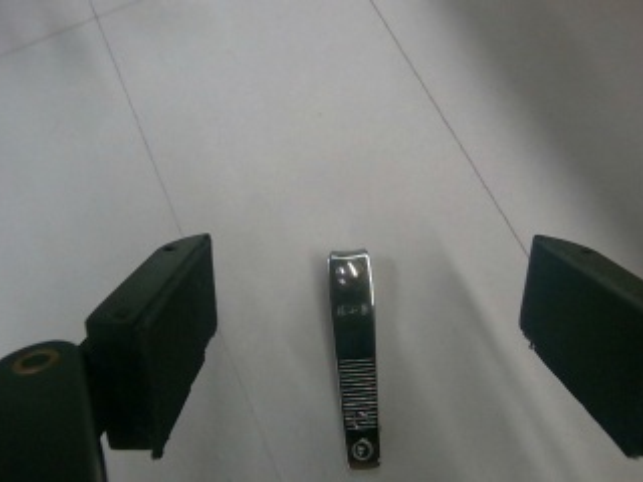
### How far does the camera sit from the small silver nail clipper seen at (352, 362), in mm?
Approximately 116 millimetres.

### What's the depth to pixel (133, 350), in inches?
Approximately 2.6 inches.

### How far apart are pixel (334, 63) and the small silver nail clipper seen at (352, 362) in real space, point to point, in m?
Approximately 0.099 metres.

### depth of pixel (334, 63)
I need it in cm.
Approximately 15.0 centimetres.

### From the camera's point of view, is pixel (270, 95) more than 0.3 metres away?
No.

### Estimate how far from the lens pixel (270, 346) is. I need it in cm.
Approximately 12.8 centimetres.

